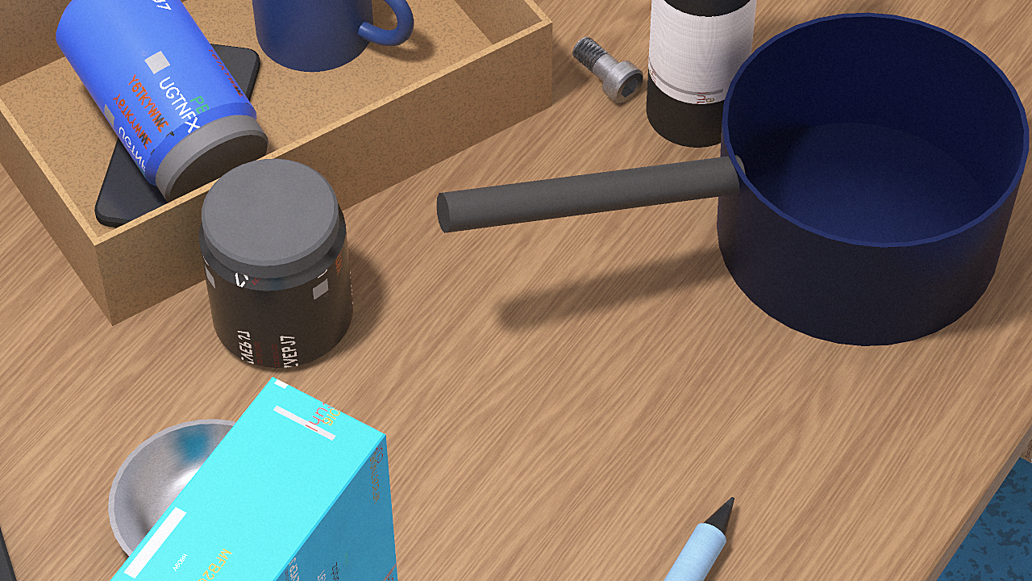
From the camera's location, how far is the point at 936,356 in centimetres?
145.7

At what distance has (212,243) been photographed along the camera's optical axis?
138.5 centimetres

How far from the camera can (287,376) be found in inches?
57.11

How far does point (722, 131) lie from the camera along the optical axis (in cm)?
143.4

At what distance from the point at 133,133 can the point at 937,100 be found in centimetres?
46.7

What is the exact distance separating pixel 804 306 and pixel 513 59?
0.227 m

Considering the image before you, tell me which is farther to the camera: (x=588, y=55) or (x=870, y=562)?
(x=588, y=55)

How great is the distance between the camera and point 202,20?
1607 mm

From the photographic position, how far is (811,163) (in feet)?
5.038

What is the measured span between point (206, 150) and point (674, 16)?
0.901 feet

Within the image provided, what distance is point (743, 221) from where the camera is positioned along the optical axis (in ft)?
4.710

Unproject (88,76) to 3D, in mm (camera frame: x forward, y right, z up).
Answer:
(1489, -247, 123)

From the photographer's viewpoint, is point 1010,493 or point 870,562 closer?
point 870,562

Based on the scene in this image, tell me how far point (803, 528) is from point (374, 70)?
40.5cm

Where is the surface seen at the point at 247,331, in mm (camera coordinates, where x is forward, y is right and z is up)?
(1423, -148, -22)

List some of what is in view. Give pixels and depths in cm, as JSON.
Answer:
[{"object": "pot", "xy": [838, 167], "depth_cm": 153.4}, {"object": "bolt", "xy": [609, 70], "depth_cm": 156.0}]

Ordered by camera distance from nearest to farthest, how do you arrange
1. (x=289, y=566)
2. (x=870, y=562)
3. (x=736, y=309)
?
1. (x=289, y=566)
2. (x=870, y=562)
3. (x=736, y=309)

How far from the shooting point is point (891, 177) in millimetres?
1529
